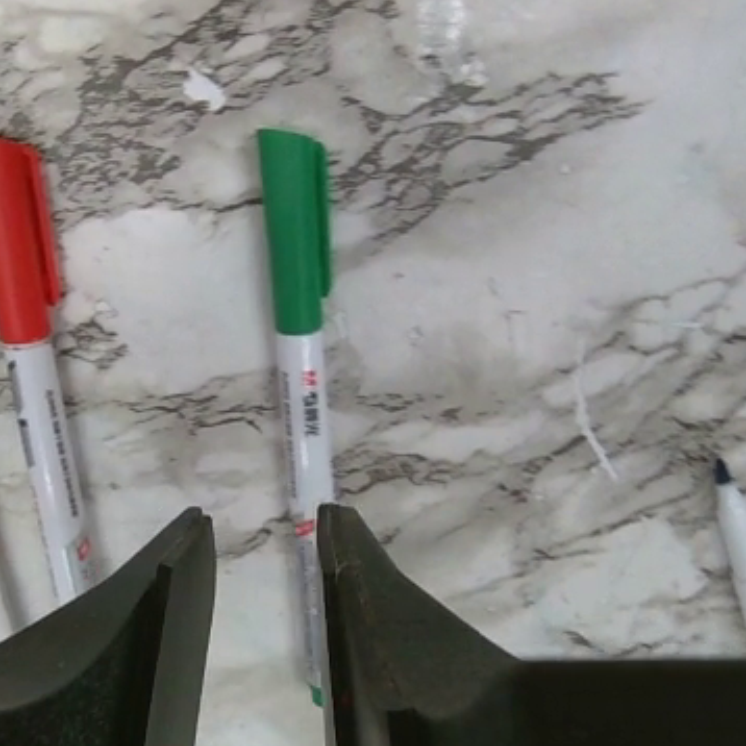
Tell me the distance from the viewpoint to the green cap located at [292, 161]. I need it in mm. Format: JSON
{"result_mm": 159}
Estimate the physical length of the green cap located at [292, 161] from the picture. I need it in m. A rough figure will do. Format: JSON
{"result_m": 0.04}
